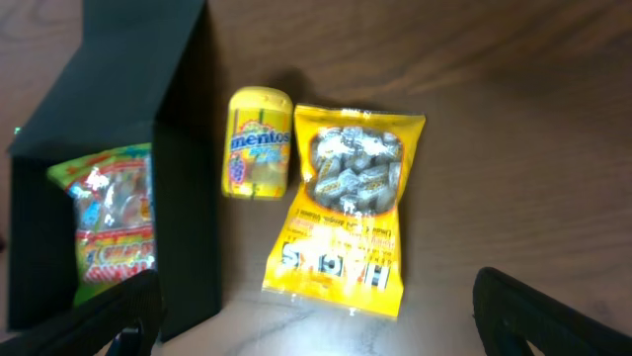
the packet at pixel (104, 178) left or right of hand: left
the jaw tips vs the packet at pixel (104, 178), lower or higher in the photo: lower
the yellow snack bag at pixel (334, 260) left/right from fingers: right 1.6 cm
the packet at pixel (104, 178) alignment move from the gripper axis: left 22.7 cm and down 7.3 cm
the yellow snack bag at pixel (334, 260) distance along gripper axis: 13.5 cm
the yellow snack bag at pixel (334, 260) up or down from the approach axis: down
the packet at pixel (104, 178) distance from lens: 34.2 cm
